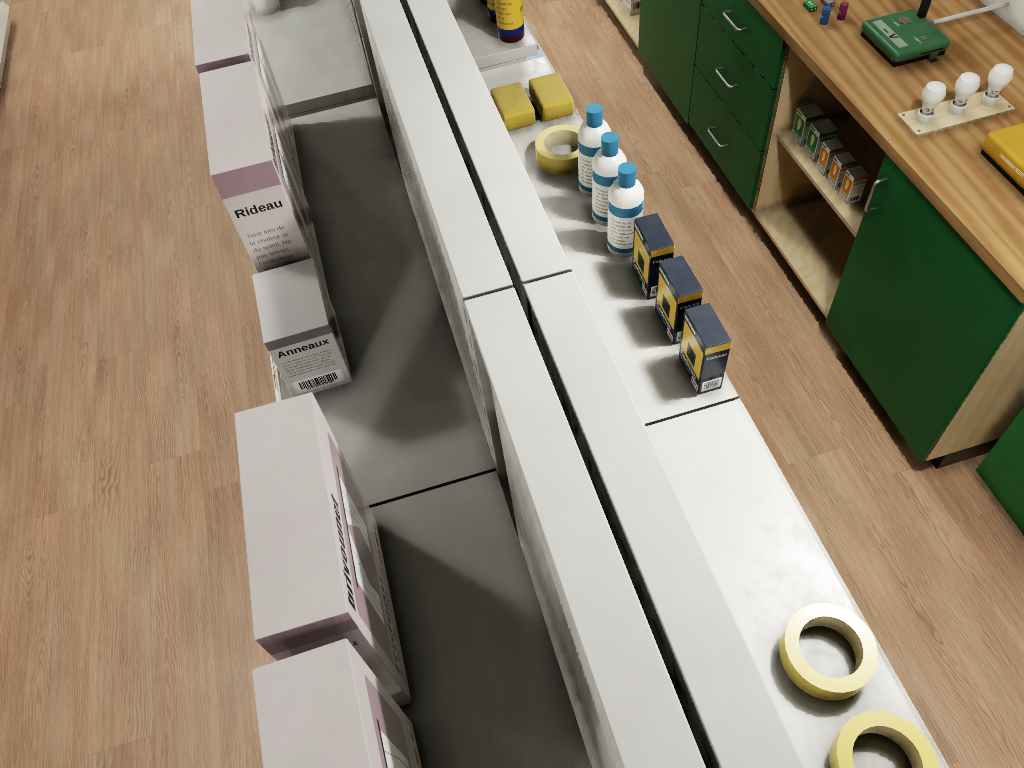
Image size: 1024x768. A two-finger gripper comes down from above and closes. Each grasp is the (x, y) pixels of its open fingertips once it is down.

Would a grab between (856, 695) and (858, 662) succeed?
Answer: No

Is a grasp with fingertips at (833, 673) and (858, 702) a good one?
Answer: Yes

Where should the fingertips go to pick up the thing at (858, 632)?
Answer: [[842, 667], [872, 690]]

